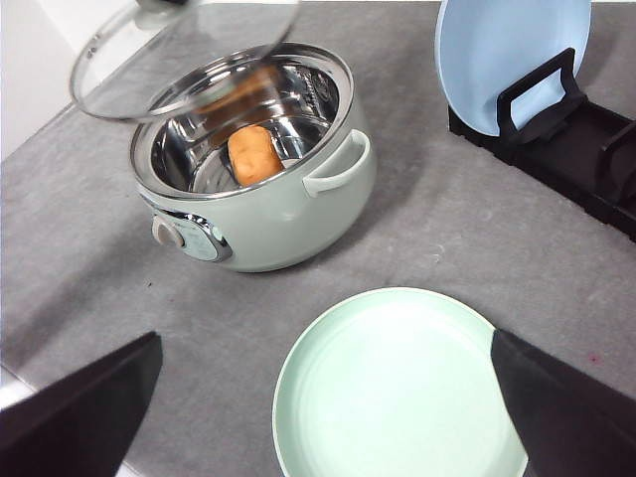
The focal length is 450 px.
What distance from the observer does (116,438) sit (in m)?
0.090

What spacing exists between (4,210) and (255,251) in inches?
20.21

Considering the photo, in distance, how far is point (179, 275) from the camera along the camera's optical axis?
1.721ft

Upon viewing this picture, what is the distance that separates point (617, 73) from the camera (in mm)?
547

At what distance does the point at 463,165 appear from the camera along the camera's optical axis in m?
0.519

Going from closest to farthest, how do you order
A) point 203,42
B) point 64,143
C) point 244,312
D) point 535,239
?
point 535,239, point 244,312, point 64,143, point 203,42

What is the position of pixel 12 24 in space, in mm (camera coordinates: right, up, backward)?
(-915, 620, -1300)

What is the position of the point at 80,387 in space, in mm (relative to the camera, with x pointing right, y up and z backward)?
(-44, -27, -82)

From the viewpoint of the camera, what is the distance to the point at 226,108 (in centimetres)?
53.7

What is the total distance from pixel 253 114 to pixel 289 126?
45mm

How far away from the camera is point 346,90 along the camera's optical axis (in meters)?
0.434

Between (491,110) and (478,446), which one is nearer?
(478,446)

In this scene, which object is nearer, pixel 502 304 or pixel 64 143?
pixel 502 304

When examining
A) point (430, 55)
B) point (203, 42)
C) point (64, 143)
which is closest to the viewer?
point (430, 55)

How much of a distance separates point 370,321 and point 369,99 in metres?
0.356

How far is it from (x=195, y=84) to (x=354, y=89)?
20.0cm

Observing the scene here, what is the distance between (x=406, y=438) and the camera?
0.352 meters

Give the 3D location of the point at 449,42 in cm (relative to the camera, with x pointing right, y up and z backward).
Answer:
(12.2, 19.4, -45.0)

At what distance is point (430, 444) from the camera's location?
34.5 cm

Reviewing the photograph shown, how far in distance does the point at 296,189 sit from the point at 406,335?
16.2 centimetres

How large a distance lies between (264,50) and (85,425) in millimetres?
500

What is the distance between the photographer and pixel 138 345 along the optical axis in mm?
100

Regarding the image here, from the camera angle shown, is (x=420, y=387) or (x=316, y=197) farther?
(x=316, y=197)
